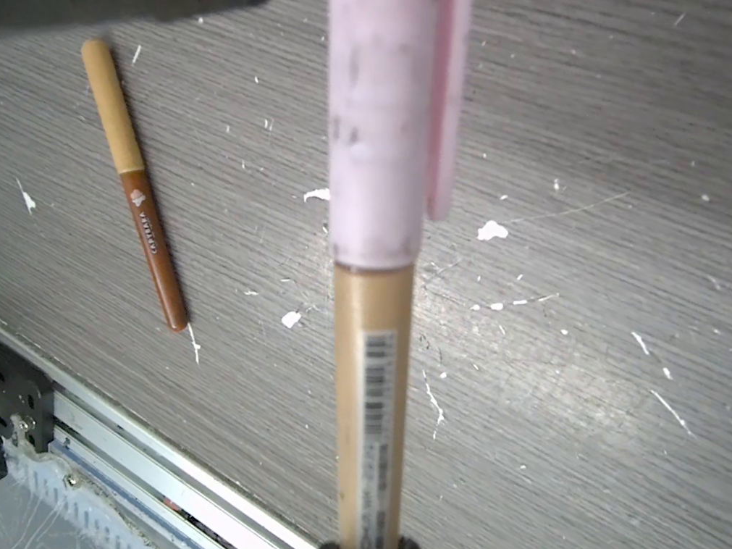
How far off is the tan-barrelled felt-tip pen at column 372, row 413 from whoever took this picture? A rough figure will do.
7 centimeters
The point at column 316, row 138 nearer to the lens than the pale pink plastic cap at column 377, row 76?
No
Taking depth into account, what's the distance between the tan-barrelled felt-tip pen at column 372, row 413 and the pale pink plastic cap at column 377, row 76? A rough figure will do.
4 centimeters
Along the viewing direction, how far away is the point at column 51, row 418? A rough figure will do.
35 centimeters
